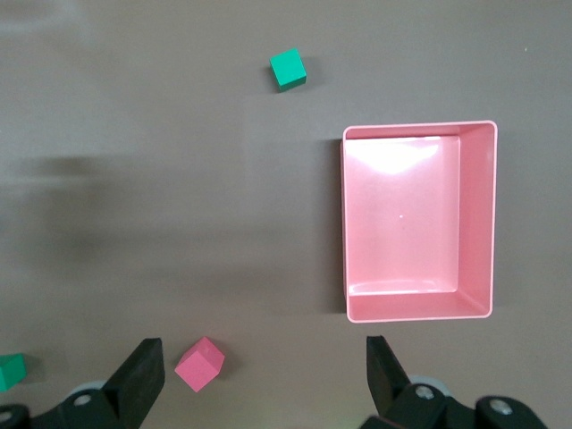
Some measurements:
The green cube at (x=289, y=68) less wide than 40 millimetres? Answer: no
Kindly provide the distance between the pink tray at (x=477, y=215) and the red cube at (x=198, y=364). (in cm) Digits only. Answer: 56.3
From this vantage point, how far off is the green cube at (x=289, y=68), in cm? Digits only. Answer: 57.8
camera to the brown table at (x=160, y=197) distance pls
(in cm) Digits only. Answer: 65.6
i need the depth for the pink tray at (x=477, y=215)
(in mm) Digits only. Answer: 597
